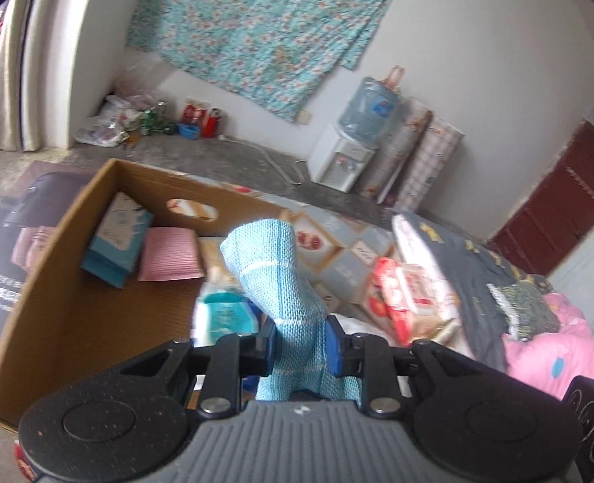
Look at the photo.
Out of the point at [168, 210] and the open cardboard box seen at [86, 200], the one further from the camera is the point at [168, 210].
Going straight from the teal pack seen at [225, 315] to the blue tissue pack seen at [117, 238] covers 7.3 inches.
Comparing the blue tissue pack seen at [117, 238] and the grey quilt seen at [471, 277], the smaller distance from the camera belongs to the blue tissue pack.
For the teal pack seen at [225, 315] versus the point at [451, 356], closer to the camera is the point at [451, 356].
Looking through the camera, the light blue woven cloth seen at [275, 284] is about 5.5 inches away.
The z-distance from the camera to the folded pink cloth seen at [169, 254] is 15.1 inches.
